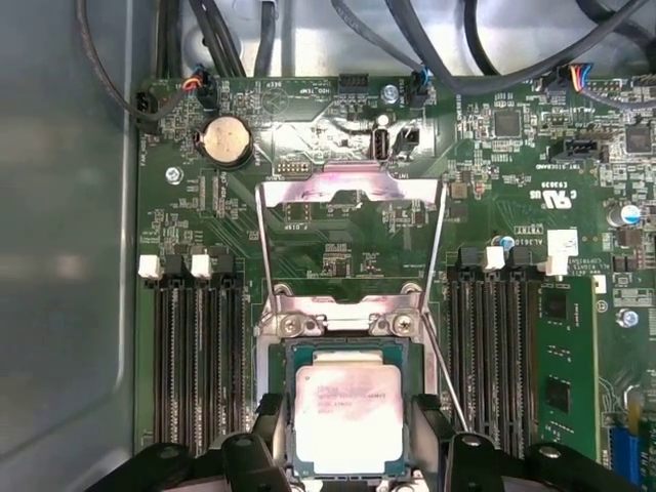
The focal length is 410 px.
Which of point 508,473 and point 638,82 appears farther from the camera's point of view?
point 638,82

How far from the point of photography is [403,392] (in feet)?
0.539

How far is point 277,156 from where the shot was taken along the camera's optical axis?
0.177 meters

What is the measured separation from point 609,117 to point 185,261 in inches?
7.62

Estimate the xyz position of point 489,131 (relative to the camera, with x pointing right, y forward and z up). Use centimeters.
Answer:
(7.2, 17.8, 5.2)

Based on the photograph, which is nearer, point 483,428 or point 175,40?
point 483,428

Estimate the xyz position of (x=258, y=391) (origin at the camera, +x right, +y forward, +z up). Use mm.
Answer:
(-28, 169, -58)

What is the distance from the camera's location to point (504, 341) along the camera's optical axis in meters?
0.169

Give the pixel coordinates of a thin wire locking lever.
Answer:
[448, 385]

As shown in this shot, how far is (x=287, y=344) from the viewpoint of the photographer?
0.551ft

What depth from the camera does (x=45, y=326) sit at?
122 millimetres

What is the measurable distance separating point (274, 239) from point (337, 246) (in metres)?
0.027

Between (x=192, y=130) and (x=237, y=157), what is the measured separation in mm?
27

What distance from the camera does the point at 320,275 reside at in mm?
174

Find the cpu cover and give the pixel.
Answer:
(347, 180)

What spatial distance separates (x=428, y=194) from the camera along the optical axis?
0.576ft

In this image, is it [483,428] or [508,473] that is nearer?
[508,473]

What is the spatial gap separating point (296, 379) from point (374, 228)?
2.78 inches

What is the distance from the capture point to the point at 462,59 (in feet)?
0.631
